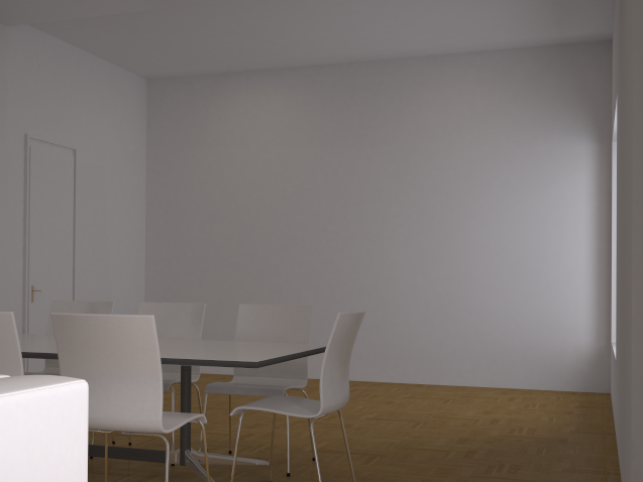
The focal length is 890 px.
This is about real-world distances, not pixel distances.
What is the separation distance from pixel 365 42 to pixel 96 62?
114 inches

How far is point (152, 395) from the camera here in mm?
3512

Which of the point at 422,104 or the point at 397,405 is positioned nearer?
the point at 397,405

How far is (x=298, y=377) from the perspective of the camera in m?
5.33

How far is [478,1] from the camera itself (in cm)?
792

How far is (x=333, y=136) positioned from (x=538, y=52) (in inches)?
89.8

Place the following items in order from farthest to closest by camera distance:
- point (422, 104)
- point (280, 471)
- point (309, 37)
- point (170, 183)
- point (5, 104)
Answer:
point (170, 183) → point (422, 104) → point (309, 37) → point (5, 104) → point (280, 471)

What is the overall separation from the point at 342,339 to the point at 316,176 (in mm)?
6015

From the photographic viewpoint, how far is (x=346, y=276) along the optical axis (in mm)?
9879

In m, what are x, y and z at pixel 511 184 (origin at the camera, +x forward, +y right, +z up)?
(9.43, 1.94, 0.58)

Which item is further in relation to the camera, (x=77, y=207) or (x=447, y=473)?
(x=77, y=207)

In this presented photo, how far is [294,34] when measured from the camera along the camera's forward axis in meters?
8.87

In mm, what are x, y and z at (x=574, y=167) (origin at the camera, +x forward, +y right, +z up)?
(9258, 2529, 729)

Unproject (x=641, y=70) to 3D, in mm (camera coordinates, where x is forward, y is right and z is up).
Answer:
(3615, 1235, 661)

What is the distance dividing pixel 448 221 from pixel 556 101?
5.27 feet

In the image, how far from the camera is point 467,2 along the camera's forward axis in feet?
26.1

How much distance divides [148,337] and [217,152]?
7.08m

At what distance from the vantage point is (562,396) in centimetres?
870

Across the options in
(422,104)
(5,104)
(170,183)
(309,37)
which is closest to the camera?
(5,104)

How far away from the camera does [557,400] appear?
8382mm

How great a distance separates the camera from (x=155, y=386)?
3.51 metres

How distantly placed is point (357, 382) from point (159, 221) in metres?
3.05
